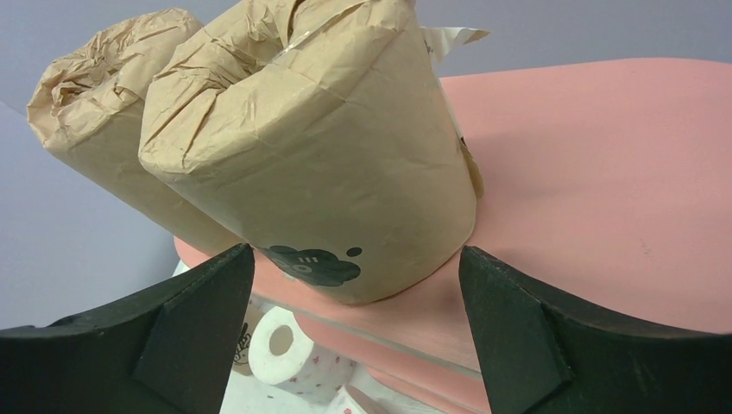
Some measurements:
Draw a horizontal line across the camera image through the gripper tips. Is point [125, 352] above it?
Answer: No.
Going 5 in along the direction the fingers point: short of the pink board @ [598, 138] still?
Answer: No.
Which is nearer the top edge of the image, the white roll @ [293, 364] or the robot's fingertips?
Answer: The robot's fingertips are nearer the top of the image than the white roll @ [293, 364].
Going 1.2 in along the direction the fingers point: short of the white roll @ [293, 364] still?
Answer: Yes.
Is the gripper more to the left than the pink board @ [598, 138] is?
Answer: Yes.
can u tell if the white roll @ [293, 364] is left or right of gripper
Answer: Confirmed: left.
